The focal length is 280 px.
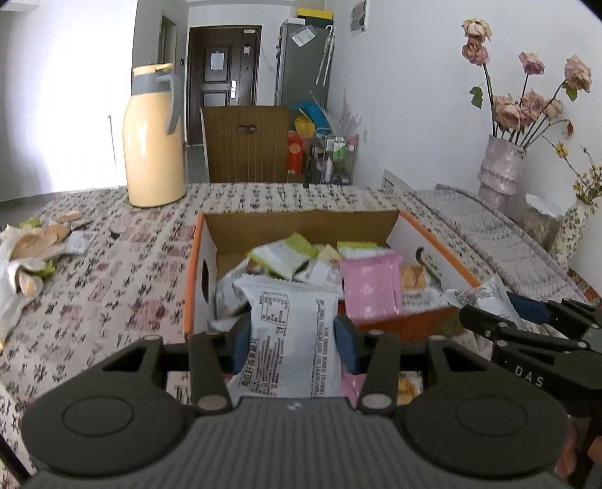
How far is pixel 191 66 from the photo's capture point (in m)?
3.603

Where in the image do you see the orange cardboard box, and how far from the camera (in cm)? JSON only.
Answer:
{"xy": [194, 297], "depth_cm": 24.7}

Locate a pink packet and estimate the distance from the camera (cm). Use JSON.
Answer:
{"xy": [371, 288], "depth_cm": 28.9}

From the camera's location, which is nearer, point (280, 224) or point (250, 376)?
point (250, 376)

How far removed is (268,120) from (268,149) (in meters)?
0.136

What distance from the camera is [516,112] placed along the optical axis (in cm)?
41.1

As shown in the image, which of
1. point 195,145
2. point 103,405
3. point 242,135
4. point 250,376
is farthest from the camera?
point 195,145

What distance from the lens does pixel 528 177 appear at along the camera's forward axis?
607mm

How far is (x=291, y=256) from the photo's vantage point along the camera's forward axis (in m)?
0.334

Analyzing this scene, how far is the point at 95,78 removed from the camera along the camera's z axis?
1.764 meters

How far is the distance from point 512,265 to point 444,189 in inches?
16.65

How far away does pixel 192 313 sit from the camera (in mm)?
226

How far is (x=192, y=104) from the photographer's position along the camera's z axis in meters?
3.968

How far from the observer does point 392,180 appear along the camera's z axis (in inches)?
59.57

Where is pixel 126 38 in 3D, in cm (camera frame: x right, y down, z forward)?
(-154.6, -194.7, 164.5)

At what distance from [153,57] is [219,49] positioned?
1.673m

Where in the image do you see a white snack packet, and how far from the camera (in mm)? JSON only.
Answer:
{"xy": [290, 340], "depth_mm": 133}

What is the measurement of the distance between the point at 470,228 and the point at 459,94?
704mm

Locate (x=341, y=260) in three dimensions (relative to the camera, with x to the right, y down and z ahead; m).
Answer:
(0.055, 0.010, 0.334)

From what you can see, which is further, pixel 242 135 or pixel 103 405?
pixel 242 135
